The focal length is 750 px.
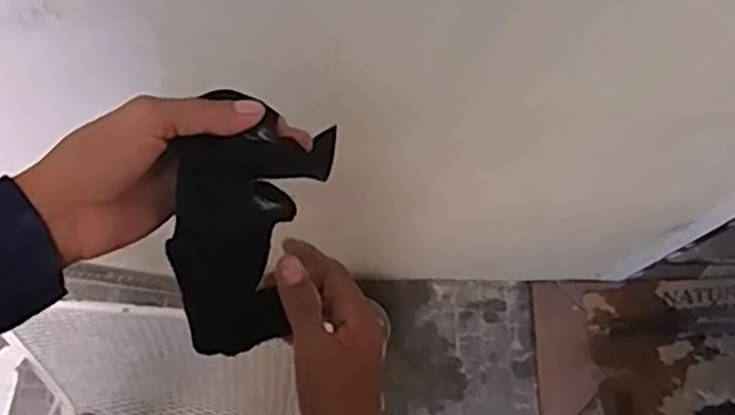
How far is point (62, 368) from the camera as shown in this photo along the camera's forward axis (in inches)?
47.11

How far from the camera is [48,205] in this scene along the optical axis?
1.233 feet

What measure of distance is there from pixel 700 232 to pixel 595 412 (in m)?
0.531

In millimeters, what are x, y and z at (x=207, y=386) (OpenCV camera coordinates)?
(-268, 299, 1260)

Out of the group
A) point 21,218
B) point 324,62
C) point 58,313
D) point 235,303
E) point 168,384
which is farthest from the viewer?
point 168,384

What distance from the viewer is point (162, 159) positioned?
0.417 m

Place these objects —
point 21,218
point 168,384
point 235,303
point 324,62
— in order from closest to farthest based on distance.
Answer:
point 21,218 → point 235,303 → point 324,62 → point 168,384

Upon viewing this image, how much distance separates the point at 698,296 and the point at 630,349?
0.200 meters

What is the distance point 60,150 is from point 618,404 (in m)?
1.501

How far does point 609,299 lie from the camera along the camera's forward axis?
1696mm

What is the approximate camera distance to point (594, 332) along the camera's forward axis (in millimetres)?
1676

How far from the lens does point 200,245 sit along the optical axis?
18.15 inches

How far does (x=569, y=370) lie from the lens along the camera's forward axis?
165.9cm

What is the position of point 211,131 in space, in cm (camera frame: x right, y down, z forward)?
(-8.4, -4.1, 40.6)

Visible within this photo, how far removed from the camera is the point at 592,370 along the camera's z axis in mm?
1659

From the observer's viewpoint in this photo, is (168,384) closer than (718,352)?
Yes

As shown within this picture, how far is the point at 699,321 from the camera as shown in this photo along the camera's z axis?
168.3cm

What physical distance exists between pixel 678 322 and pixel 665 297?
6.2cm

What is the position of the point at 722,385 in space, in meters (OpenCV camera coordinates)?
(0.784, 0.391, 1.658)

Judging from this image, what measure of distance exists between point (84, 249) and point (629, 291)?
1.513 m

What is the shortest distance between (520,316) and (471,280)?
13.4cm

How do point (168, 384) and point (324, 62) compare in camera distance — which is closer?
point (324, 62)

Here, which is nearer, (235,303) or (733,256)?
(235,303)
